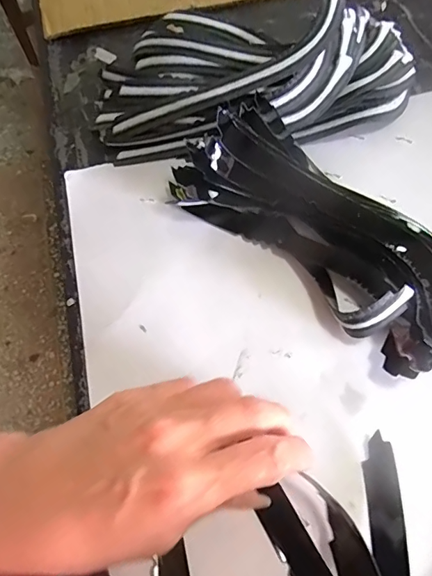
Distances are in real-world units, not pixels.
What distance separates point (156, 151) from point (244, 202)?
93 millimetres

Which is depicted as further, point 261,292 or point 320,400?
point 261,292

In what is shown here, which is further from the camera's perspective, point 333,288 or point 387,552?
point 333,288

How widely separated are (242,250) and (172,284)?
5.3cm

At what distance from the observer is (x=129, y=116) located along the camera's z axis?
34.4 cm

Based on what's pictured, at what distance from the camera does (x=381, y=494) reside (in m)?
0.234

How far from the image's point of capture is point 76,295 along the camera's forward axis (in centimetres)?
30.7

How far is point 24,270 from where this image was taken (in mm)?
1224

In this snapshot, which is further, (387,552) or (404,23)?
(404,23)

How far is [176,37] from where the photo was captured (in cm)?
34.8

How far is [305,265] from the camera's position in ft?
0.983

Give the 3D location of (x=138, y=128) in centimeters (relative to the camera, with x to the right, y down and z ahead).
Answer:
(-5.9, -12.3, 34.3)

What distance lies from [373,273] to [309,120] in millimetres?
128

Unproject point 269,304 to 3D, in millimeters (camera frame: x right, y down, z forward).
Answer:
(35, 10, 291)

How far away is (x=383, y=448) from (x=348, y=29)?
0.283m

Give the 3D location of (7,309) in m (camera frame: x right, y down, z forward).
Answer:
(-0.544, 0.055, 1.184)

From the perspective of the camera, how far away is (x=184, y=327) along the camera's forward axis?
28.8 cm

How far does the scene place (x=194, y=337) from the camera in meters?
0.286

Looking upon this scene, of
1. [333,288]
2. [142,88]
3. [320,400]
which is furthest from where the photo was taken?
[142,88]

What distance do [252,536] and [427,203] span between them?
24.6 cm

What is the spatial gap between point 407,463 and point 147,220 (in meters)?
0.227

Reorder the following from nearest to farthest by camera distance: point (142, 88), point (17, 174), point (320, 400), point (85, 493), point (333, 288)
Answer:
point (85, 493) → point (320, 400) → point (333, 288) → point (142, 88) → point (17, 174)

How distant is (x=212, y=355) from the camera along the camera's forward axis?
0.279 meters
